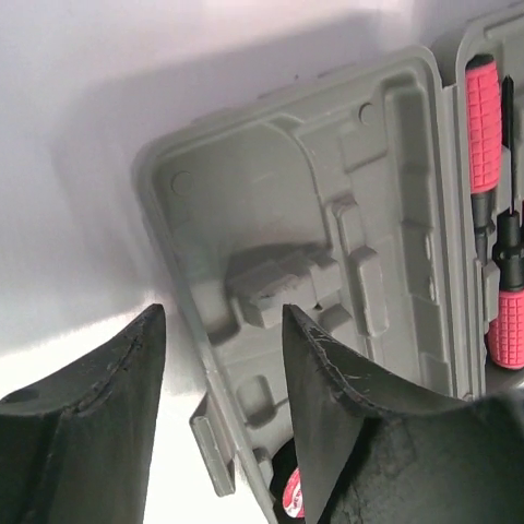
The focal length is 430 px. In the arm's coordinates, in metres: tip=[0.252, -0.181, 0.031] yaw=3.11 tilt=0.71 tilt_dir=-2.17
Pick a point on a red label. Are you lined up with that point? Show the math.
Red label: at (293, 499)
Where the gripper would land if it went straight down: (206, 301)
Offset right in the picture ~ 0.035 m
Offset up in the picture ~ -0.100 m
Picture right, in the arm's axes = (cos(yaw), sin(yaw)) = (cos(3.11), sin(3.11)) = (-1.000, 0.032)
Picture up, in the arm's axes = (-sin(yaw), cos(yaw)) = (-0.032, -1.000)
Move = offset right * picture right + offset up * picture up = 0.035 * (-1.000, 0.032) + (-0.100) * (-0.032, -1.000) = (-0.032, 0.101) m
Goal = tip + move = (0.252, -0.181) + (-0.032, 0.101) = (0.220, -0.080) m
Length of the move = sqrt((-0.032)**2 + 0.101**2) = 0.106 m
Lined up (within 0.02 m)? 0.106 >= 0.02, so no
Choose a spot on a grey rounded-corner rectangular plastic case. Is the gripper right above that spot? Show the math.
Grey rounded-corner rectangular plastic case: at (317, 197)
Where the gripper would land if it went straight down: (206, 301)
Offset right in the picture ~ 0.049 m
Offset up in the picture ~ 0.037 m
Picture right, in the arm's axes = (cos(yaw), sin(yaw)) = (cos(3.11), sin(3.11)) = (-1.000, 0.032)
Picture up, in the arm's axes = (-sin(yaw), cos(yaw)) = (-0.032, -1.000)
Move = offset right * picture right + offset up * picture up = 0.049 * (-1.000, 0.032) + 0.037 * (-0.032, -1.000) = (-0.050, -0.035) m
Goal = tip + move = (0.252, -0.181) + (-0.050, -0.035) = (0.202, -0.216) m
Length of the move = sqrt((-0.050)**2 + (-0.035)**2) = 0.061 m
Lined up (within 0.02 m)? 0.061 >= 0.02, so no
